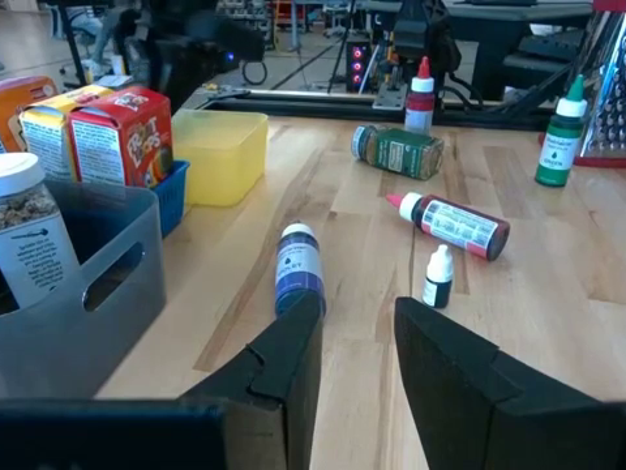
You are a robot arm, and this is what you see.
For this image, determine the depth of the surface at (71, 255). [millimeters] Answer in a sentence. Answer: The estimated depth of the surface at (71, 255) from the camera is 301 mm.
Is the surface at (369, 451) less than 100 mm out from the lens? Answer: No.
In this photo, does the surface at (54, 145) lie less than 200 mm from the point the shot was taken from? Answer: No.
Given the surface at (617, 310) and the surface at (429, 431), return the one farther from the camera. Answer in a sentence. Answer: Looking at the surface at (617, 310) and the surface at (429, 431), the one further back is the surface at (617, 310).
